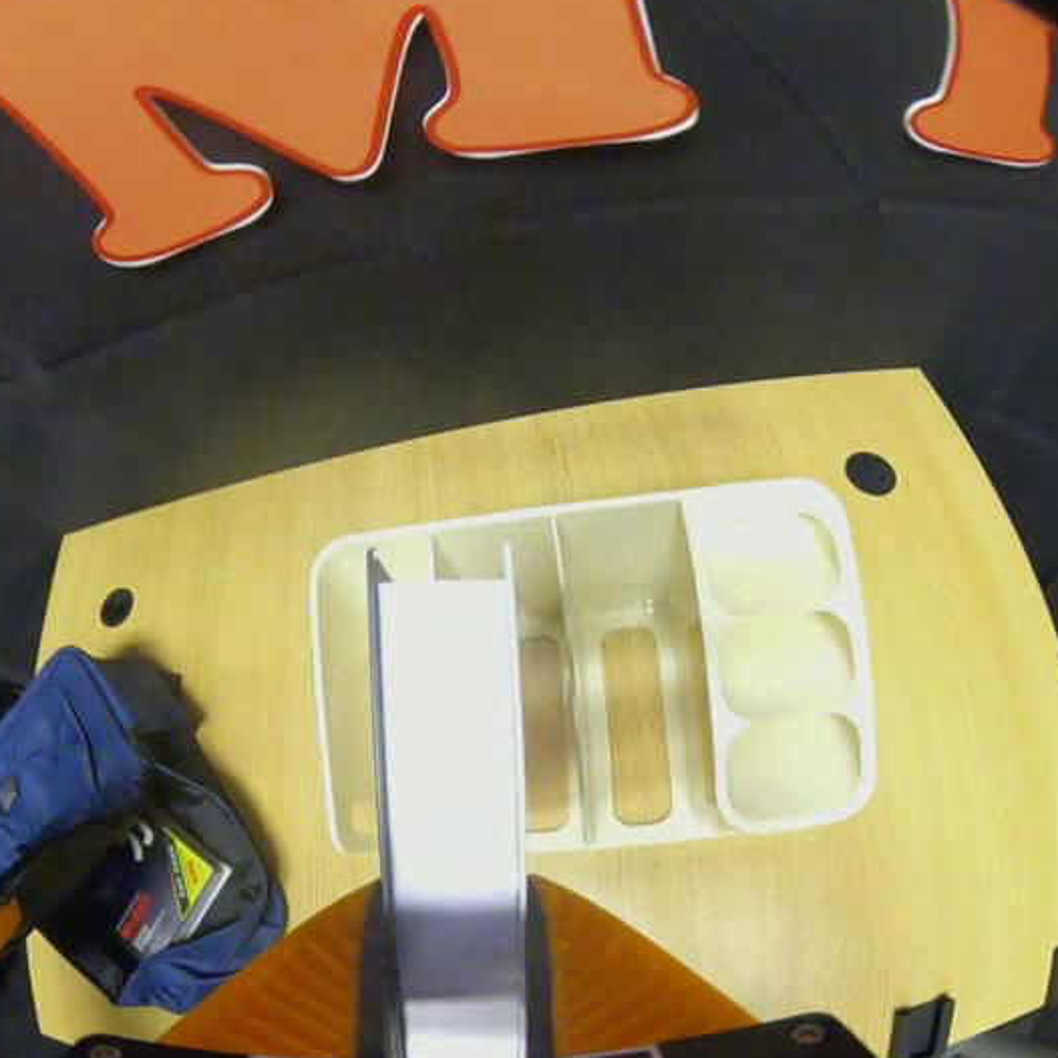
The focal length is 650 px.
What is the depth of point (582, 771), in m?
0.50
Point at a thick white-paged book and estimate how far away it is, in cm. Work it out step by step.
Location: (451, 763)
Opposite edges: (381, 843), (524, 839)
Apparent size = √((524 - 381)² + (843 - 839)²) = 143 px
Physical size ≈ 3.0 cm
Distance = focal length · physical size / apparent size = 650 · 3.0 / 143 = 13.6 cm
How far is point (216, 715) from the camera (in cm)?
64.4
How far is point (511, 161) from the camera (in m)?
0.28
